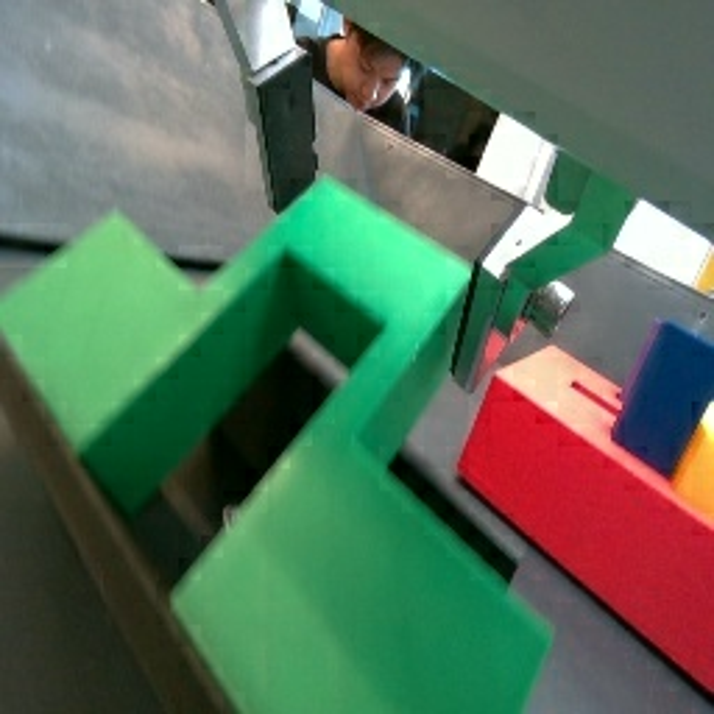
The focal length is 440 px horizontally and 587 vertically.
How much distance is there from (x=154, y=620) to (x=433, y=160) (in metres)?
0.581

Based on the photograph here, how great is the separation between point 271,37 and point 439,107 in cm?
268.9

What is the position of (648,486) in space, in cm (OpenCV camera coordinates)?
(14.2, 4.6, 20.5)

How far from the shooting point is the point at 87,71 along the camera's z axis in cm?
29.0

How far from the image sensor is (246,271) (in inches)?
5.22

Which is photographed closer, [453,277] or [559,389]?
[453,277]

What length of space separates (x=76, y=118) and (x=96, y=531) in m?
0.270

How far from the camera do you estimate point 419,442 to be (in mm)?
275

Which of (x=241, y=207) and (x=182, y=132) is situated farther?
(x=241, y=207)

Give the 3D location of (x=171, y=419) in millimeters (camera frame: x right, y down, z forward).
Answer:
(-52, 14, 126)

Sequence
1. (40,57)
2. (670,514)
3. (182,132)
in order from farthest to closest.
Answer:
(182,132) → (40,57) → (670,514)

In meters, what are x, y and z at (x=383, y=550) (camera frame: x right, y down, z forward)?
(0.007, 0.030, 0.088)

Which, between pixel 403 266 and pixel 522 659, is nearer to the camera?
pixel 522 659

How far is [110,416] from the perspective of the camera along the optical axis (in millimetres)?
110

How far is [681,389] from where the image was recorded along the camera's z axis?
0.728 ft

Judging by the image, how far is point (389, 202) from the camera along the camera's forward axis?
60.7cm

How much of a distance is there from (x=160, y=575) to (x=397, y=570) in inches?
2.82

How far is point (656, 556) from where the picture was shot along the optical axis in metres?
0.204

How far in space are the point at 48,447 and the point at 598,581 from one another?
23.8 cm

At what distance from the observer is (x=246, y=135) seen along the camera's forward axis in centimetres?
41.4

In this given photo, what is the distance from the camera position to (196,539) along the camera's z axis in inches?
5.28

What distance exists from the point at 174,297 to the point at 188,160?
251 mm

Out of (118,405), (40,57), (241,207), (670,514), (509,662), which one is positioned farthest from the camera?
(241,207)
